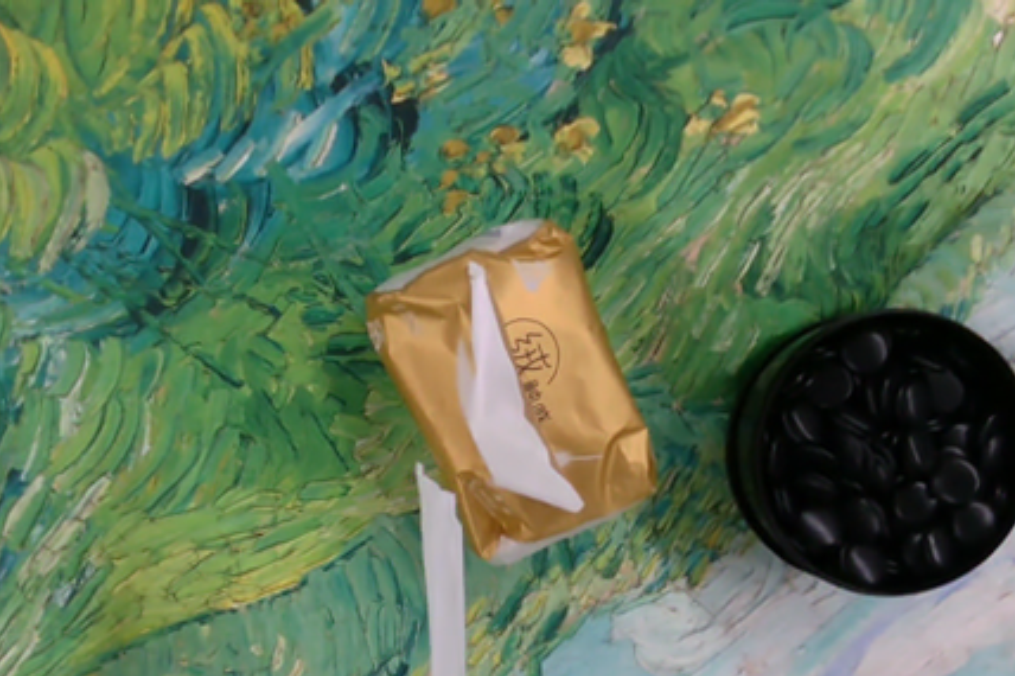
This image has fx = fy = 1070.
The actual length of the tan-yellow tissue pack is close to 13.1 centimeters.
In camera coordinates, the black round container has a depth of 48.1 centimeters.
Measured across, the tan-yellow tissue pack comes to 9.0 centimeters.
